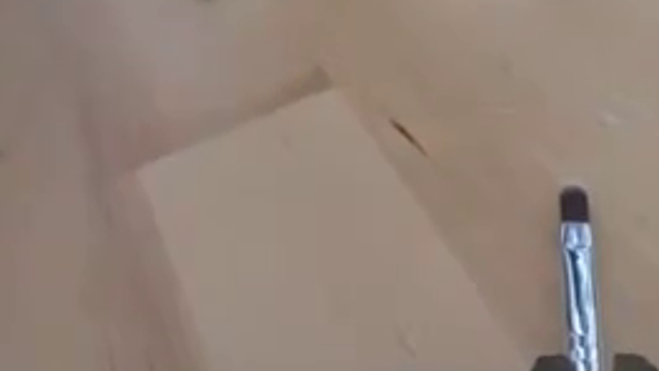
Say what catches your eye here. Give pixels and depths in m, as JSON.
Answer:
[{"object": "thin brush", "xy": [577, 279], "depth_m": 0.105}]

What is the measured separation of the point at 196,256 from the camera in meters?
0.122

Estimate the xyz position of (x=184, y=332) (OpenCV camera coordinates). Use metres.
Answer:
(-0.019, 0.020, 0.114)

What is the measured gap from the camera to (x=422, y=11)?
14.8cm

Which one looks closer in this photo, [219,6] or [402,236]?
[402,236]

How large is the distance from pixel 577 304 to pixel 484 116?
3.8cm

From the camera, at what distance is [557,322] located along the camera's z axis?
103 millimetres

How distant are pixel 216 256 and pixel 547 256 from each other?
47 mm

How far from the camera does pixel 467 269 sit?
0.111m

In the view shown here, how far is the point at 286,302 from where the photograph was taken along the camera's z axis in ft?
0.373

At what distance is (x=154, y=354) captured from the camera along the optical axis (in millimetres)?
113

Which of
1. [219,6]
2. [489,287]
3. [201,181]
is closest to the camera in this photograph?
[489,287]

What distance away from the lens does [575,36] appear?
0.137 m

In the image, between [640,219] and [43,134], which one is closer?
[640,219]

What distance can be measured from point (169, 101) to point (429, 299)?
0.197ft

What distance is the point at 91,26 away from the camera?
0.162 m

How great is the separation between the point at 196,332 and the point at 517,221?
46 mm

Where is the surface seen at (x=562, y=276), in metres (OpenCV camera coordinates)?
(0.032, 0.012, 0.107)
